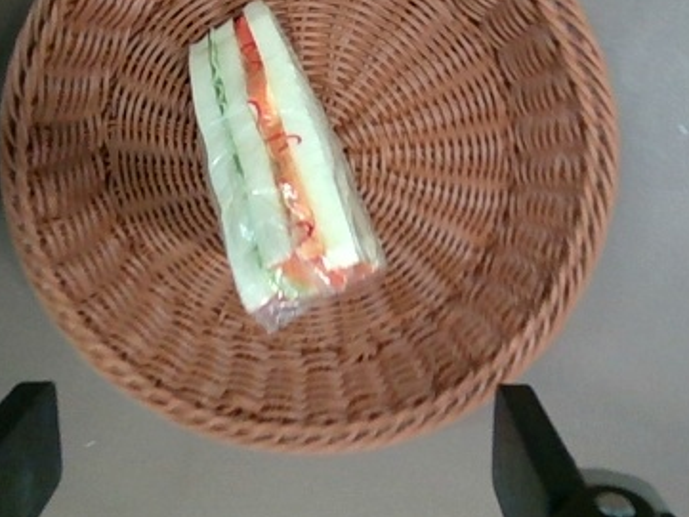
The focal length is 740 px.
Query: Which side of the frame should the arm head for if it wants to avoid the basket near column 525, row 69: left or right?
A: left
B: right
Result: A
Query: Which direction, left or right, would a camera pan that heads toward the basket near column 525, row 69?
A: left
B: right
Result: B
